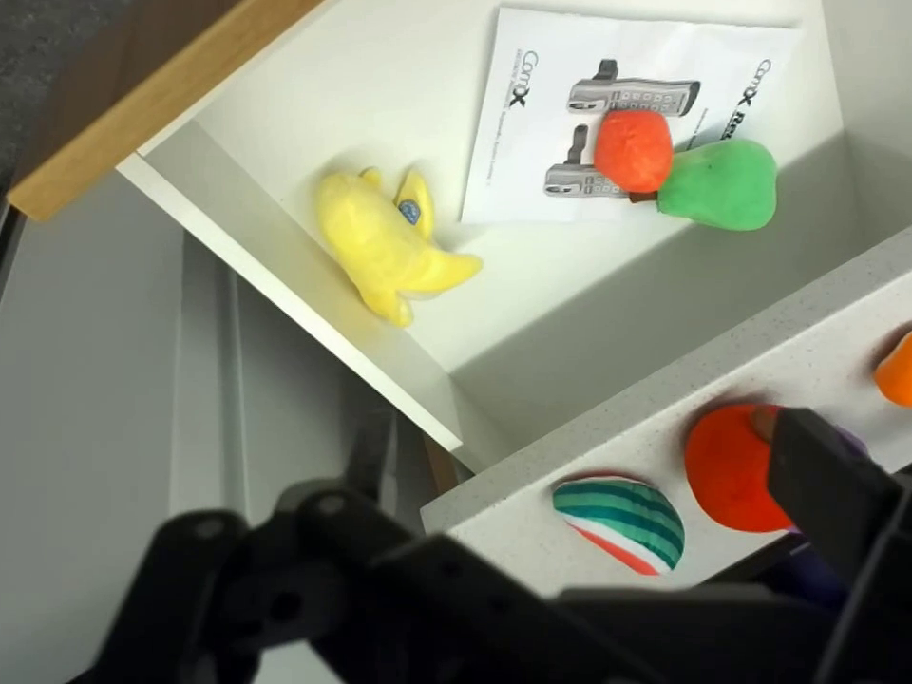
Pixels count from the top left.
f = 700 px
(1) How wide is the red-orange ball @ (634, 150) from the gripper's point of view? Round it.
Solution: 5 centimetres.
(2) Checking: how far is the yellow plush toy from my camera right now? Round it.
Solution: 46 centimetres.
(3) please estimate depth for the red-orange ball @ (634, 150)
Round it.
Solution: 47 centimetres.
